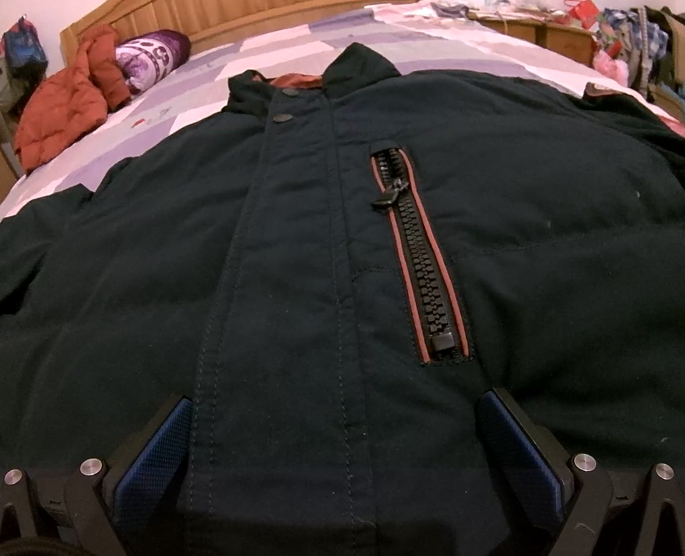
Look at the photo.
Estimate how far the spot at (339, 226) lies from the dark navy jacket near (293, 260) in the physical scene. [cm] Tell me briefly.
Estimated: 3.2cm.
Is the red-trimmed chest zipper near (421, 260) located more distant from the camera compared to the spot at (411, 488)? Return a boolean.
true
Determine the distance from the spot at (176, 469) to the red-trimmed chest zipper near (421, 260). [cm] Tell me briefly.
About 13.8cm apart.
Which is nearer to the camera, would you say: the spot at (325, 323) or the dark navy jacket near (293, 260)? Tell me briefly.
The spot at (325, 323), by the look of it.
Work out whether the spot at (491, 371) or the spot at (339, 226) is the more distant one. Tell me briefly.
The spot at (339, 226) is further.
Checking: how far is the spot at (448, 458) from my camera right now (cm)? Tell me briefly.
Depth: 8.3cm.
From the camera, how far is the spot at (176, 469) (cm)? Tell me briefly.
7.1cm.
